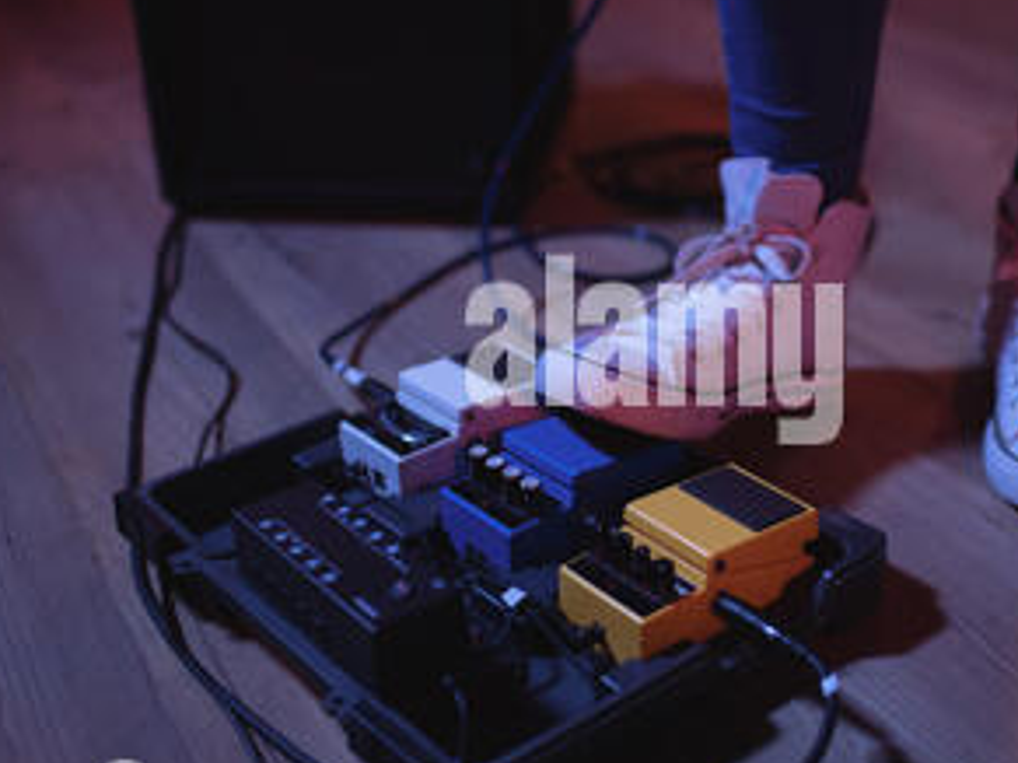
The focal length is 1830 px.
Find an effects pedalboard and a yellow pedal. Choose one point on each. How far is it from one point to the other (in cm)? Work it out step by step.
Effects pedalboard: at (495, 575), depth ~ 90.1 cm
Yellow pedal: at (687, 561), depth ~ 85.8 cm
Gap in the image plane ~ 9.5 cm
Depth gap = 90.1 - 85.8 = 4.3 cm
Straight-line distance = sqrt(gap in the image plane**2 + depth gap**2) = sqrt(9.5**2 + 4.3**2) = 10.4 cm
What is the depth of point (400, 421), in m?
0.975
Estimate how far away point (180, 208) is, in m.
1.384
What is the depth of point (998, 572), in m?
0.973
